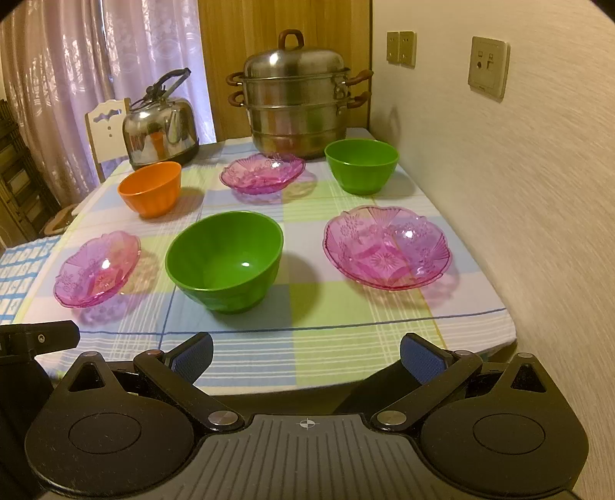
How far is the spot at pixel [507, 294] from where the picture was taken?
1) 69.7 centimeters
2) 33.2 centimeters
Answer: 2
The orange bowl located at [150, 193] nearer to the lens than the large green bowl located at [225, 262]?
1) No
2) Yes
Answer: 1
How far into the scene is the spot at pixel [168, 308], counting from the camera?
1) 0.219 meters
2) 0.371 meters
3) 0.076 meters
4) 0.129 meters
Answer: 2
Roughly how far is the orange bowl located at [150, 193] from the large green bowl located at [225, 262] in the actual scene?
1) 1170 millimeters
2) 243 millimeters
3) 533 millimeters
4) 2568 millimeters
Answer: 2
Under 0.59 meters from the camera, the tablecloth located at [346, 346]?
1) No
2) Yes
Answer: 2
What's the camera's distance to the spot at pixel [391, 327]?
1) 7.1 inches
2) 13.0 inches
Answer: 2
